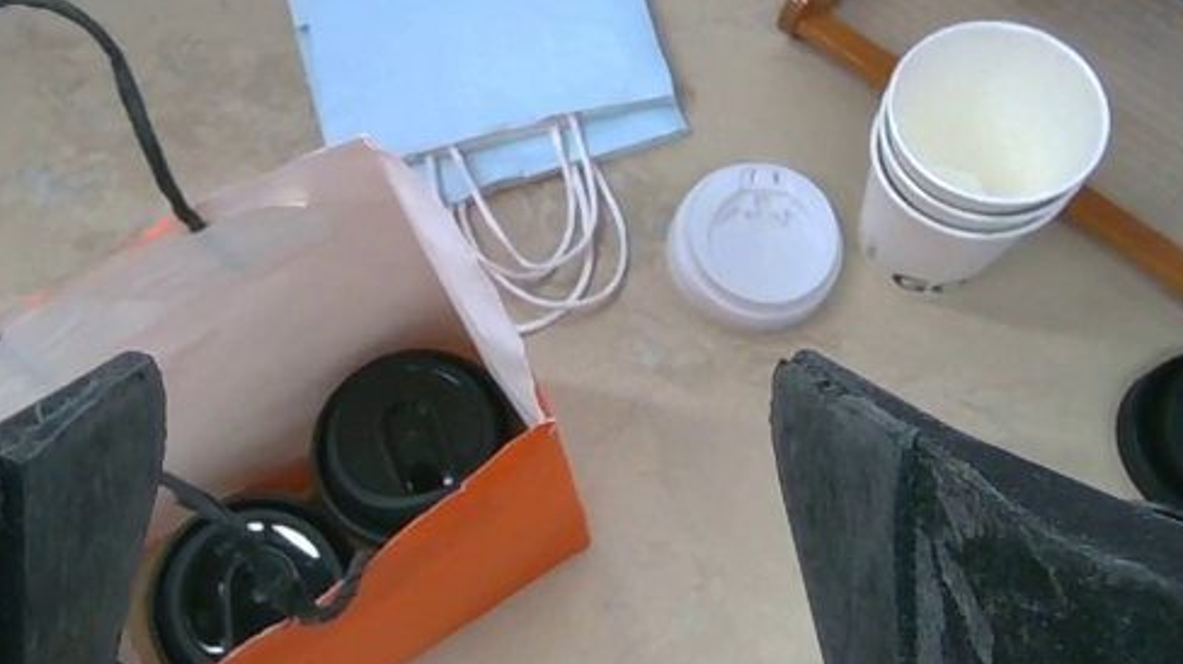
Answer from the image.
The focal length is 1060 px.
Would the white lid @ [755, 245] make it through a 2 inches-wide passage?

no

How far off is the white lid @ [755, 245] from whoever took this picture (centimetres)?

54.9 centimetres from the camera.

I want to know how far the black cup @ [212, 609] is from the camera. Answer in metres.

The depth is 0.426 metres.

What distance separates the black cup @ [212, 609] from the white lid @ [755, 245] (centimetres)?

Best guess: 31.8 centimetres.

